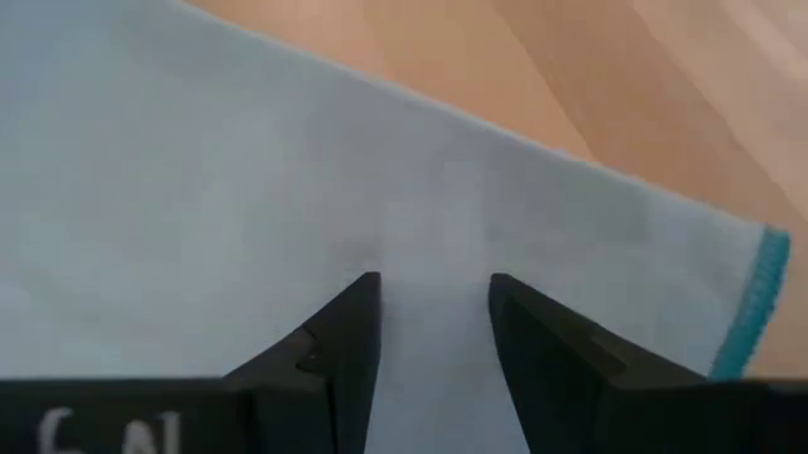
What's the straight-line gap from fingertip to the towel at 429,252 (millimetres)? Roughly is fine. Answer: 14 mm
